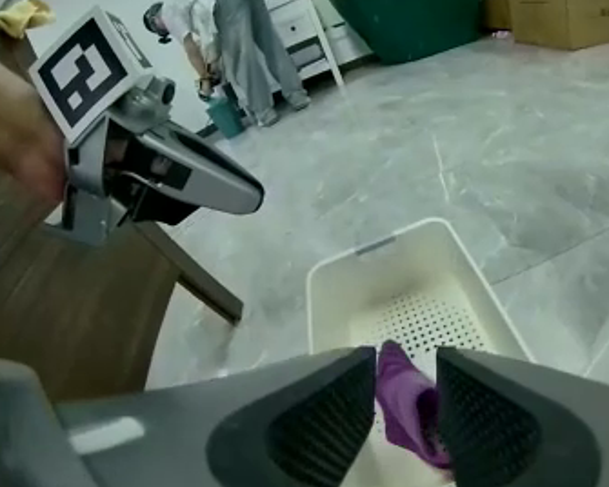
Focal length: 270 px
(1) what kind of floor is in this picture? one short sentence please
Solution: it's a shiny grey floor with a marble-like pattern.
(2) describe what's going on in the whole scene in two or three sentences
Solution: a gripper in the foreground is holding a purple piece of fabric over a cream plastic basket with holes in the bottom. another gripper with a black and white marker on it is at the left, next to a brown wooden piece of furniture. in the background, someone is bending over near a white set of drawers, with a big green container and cardboard boxes further right.
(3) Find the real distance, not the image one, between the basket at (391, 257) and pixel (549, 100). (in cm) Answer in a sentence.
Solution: A string stretched from the basket at (391, 257) to pixel (549, 100) would measure 99.6 cm.
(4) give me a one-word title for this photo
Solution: tidying
